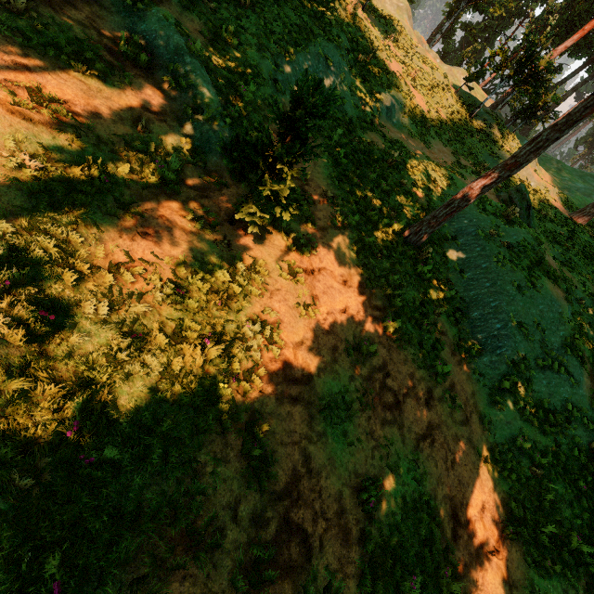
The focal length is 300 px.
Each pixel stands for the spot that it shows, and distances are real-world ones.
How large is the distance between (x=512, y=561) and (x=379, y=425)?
16.4 feet

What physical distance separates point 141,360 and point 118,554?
92.7 inches

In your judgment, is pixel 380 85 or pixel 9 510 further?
pixel 380 85

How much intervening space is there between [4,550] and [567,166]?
56401mm

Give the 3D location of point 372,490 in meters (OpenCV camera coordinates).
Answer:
(1.53, 3.92, 6.02)

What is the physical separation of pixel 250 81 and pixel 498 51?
25.9 metres

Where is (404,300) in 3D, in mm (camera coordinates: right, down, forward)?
(3666, 111, 10156)

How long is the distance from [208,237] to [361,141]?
10226 mm

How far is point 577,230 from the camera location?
866 inches

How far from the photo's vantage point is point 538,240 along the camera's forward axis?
1409cm

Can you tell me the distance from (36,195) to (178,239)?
7.42ft

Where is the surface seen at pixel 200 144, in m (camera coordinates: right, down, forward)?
(-2.52, -3.96, 7.71)

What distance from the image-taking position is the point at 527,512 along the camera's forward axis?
841cm

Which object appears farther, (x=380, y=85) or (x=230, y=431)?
(x=380, y=85)

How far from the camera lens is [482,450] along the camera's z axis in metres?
8.98

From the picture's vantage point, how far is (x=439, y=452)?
8.01 meters

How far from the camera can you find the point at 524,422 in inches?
392

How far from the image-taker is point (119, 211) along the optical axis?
5551 mm

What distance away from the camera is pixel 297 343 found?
6.82 m

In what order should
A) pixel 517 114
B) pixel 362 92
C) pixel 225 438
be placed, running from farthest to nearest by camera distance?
pixel 517 114 > pixel 362 92 > pixel 225 438

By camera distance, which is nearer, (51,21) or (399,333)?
(51,21)

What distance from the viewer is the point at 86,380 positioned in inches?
163

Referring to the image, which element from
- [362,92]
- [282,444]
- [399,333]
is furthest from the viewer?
[362,92]
